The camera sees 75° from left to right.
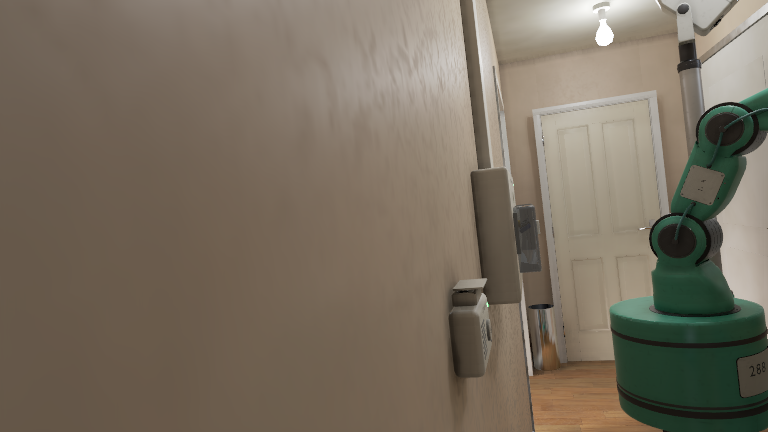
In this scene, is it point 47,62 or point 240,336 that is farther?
point 240,336

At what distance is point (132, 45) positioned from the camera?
0.134 metres

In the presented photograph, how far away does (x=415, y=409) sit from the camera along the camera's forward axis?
1.245ft

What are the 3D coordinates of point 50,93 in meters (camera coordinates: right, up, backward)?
(-0.073, 0.027, -0.109)

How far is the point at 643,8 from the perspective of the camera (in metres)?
3.239

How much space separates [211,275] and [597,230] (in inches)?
163.97

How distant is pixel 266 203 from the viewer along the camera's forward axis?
195mm

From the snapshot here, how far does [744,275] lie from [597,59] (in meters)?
1.945

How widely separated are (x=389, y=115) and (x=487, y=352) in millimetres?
327

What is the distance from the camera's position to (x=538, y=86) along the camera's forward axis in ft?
13.494

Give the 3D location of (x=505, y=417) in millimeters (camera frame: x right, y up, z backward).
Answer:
(279, -463, -1150)

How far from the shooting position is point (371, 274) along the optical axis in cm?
31.1

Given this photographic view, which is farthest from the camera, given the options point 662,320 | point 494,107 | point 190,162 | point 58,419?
point 494,107

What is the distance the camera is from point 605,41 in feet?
10.050

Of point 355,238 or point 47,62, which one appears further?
point 355,238

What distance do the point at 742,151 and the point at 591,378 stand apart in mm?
2913

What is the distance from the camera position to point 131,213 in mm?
128

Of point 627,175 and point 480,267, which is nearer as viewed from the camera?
point 480,267

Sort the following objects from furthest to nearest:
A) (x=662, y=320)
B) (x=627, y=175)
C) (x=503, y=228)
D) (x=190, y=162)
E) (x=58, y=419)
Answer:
(x=627, y=175) → (x=662, y=320) → (x=503, y=228) → (x=190, y=162) → (x=58, y=419)

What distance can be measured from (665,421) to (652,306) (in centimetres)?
28.6

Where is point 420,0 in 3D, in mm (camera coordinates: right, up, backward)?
(44, 262, -608)

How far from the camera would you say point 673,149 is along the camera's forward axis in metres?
3.860

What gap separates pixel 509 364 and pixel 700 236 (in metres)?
0.620
